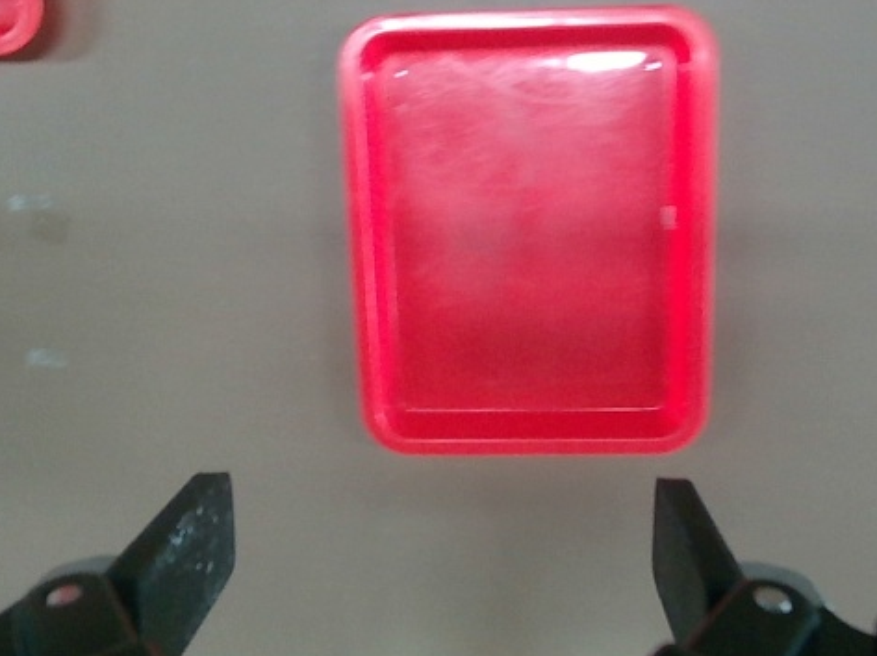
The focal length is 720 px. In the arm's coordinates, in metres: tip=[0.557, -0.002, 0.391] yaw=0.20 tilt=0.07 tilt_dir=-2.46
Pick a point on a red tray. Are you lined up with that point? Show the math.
Red tray: at (533, 232)
Going straight down, the gripper lands at: (512, 232)
Gap right in the image ≈ 0.015 m
Gap up in the image ≈ 0.000 m
Image right, in the arm's axes = (cos(yaw), sin(yaw)) = (cos(0.20), sin(0.20)) = (0.980, 0.199)
Image up, in the arm's axes = (-sin(yaw), cos(yaw)) = (-0.199, 0.980)
Move = gap right × image right + gap up × image up = 0.015 × (0.980, 0.199) + 0.000 × (-0.199, 0.980) = (0.015, 0.003) m
Target = tip + move = (0.557, -0.002) + (0.015, 0.003) = (0.572, 0.001) m
Distance to move = √(0.015² + 0.003²) = 0.015 m
Lined up (within 0.02 m)? 0.015 < 0.02, so yes
